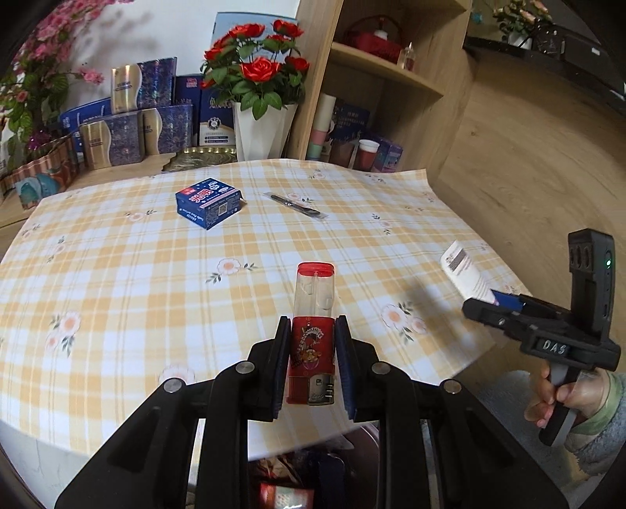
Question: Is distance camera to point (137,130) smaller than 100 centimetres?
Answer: Yes

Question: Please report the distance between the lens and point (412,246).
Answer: 43.7 centimetres

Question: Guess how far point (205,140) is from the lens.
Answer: 70.0 centimetres

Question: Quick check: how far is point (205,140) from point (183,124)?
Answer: 11.7 centimetres

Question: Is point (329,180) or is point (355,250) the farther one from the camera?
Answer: Point (329,180)

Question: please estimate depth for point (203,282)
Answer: 27.9 centimetres

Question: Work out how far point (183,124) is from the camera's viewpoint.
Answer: 58.9 centimetres

